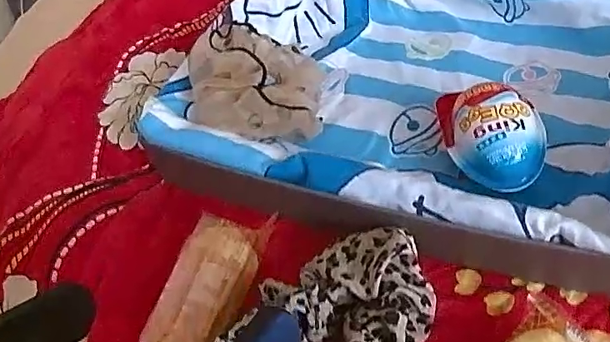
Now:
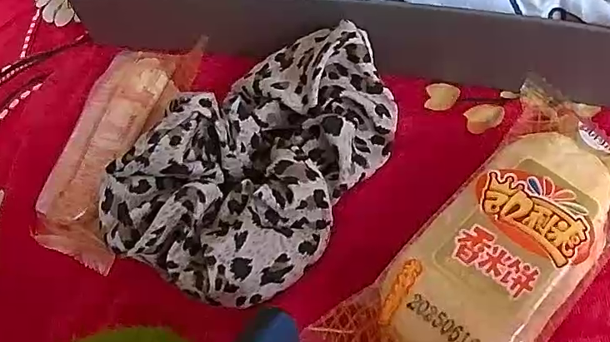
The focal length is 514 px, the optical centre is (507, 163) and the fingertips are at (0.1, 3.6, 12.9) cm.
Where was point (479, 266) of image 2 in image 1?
out of view
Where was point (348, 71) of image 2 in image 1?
[400, 270]
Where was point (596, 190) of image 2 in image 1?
out of view
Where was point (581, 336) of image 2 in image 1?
out of view
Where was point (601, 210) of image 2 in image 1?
out of view
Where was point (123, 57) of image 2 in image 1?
[206, 221]
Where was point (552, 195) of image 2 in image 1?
out of view
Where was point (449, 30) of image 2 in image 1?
[476, 242]
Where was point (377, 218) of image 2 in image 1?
out of view
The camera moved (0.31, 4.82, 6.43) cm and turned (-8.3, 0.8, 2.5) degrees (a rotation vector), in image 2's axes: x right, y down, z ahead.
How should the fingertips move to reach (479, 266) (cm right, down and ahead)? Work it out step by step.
In image 1: out of view, so can't triangulate
Depth by eye ≈ 12.5 cm
Right of the camera = (x - centre x) * depth / focal length = (479 - 507) * 12.5 / 514 = -0.7 cm
Down from the camera = (y - centre y) * depth / focal length = (266 - 163) * 12.5 / 514 = 2.5 cm
Offset = (right, down, depth) - fingertips = (-0.7, 2.5, 12.5) - (0.1, 3.6, 12.9) = (-0.8, -1.1, -0.4) cm
Between the fingers? maybe
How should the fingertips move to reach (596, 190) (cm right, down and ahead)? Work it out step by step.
In image 1: out of view, so can't triangulate
Depth by eye ≈ 14.0 cm
Right of the camera = (x - centre x) * depth / focal length = (596 - 507) * 14.0 / 514 = 2.4 cm
Down from the camera = (y - centre y) * depth / focal length = (190 - 163) * 14.0 / 514 = 0.7 cm
Offset = (right, down, depth) - fingertips = (2.4, 0.7, 14.0) - (0.1, 3.6, 12.9) = (2.3, -2.9, 1.1) cm
Between the fingers? no
